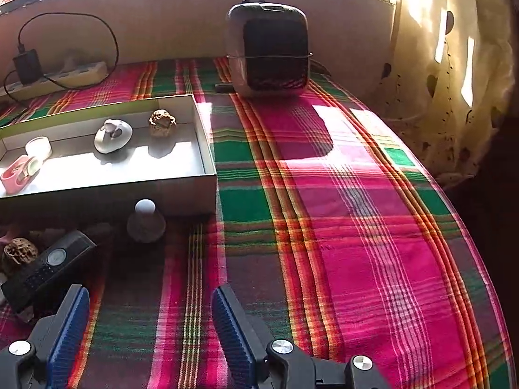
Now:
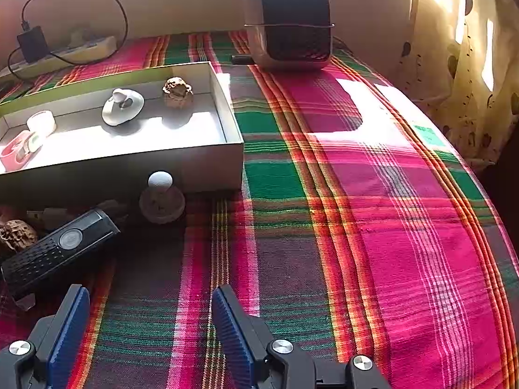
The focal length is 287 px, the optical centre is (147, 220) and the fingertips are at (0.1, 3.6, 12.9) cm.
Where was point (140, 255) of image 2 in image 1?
[127, 270]
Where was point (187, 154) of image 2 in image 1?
[169, 183]
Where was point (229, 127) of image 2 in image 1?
[207, 159]
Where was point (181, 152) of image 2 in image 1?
[163, 182]
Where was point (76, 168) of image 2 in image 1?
[72, 194]
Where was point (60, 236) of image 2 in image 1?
[49, 253]
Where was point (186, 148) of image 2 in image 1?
[167, 179]
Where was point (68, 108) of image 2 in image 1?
[62, 134]
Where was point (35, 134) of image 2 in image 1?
[34, 159]
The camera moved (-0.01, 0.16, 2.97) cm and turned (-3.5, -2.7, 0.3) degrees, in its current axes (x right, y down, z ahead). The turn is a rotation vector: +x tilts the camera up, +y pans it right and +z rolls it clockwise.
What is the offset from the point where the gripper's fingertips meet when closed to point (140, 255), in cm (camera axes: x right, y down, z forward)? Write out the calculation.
Same point in image 1: (127, 270)
Lens distortion: small
With the camera's turn undone = (127, 270) rotated by (3.5, 2.7, -0.3) degrees = (141, 252)
Disparity in y = 252 - 255 = -3 px, too small to triangulate
Estimated depth ≈ 15.7 cm
Right of the camera = (x - centre x) · depth / focal length = (140 - 147) · 15.7 / 287 = -0.4 cm
Down from the camera = (y - centre y) · depth / focal length = (255 - 220) · 15.7 / 287 = 1.9 cm
From the fingertips = (right, down, depth) - fingertips = (-0.4, 1.9, 15.7) - (0.1, 3.6, 12.9) = (-0.5, -1.7, 2.8) cm
Between the fingers? no
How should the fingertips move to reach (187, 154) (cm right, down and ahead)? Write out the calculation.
Same point in image 1: (169, 183)
Lens distortion: too large to triangulate
Estimated depth ≈ 15.6 cm
Right of the camera = (x - centre x) · depth / focal length = (187 - 147) · 15.6 / 287 = 2.2 cm
Down from the camera = (y - centre y) · depth / focal length = (154 - 220) · 15.6 / 287 = -3.6 cm
From the fingertips = (right, down, depth) - fingertips = (2.2, -3.6, 15.6) - (0.1, 3.6, 12.9) = (2.1, -7.2, 2.7) cm
Between the fingers? no
